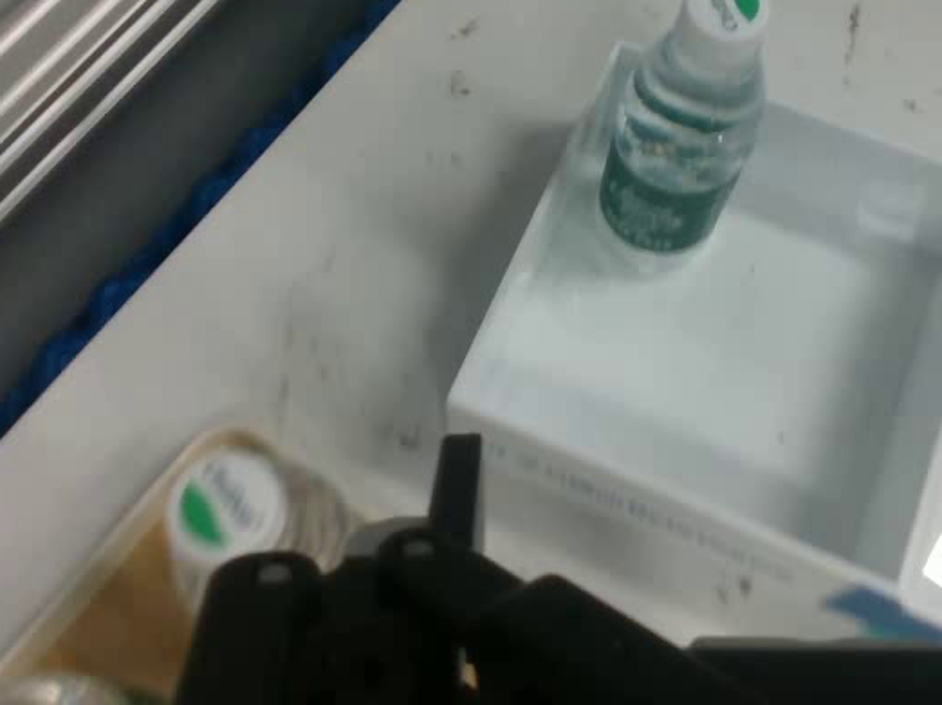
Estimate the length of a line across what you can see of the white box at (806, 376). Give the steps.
Actual span ≈ 22.6 cm
Edge pixels: (721, 598), (895, 149)
Span in the image = √((895 − 721)² + (598 − 149)²) = 482 px
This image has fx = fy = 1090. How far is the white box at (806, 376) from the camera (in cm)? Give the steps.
Depth = focal length × actual span ÷ span in the image = 1090 × 22.6 ÷ 482 = 51.1 cm
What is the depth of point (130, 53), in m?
0.663
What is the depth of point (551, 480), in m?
0.481
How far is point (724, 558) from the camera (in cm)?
47.2
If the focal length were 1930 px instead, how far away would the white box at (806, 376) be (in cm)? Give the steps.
Depth = focal length × actual span ÷ span in the image = 1930 × 22.6 ÷ 482 = 90.5 cm
